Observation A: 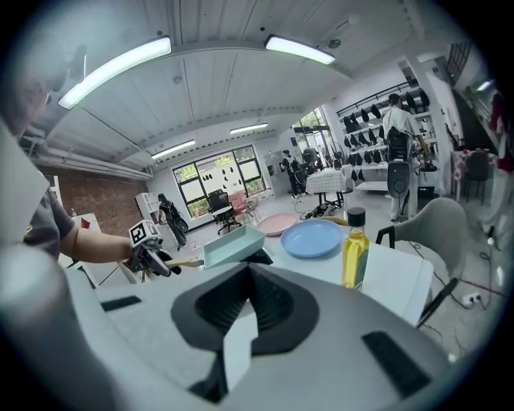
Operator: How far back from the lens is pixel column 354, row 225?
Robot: 19 cm.
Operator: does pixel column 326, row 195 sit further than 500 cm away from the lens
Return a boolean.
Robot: False
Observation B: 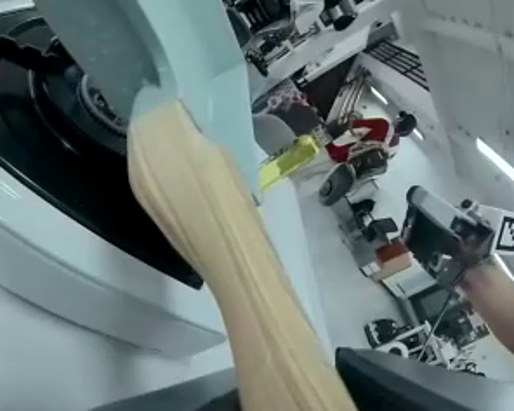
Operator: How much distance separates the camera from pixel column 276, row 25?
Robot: 172 cm.
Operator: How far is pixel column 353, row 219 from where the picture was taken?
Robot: 532 cm.
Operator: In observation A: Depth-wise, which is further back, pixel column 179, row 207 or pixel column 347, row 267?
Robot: Pixel column 179, row 207.
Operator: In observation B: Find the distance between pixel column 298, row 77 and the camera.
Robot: 499 cm.
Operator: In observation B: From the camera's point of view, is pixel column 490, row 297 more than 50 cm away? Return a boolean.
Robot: False
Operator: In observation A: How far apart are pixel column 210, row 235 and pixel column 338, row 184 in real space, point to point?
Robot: 350 cm.
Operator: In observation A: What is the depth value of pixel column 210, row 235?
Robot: 347 cm.
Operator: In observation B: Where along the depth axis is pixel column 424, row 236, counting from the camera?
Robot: 34 cm.
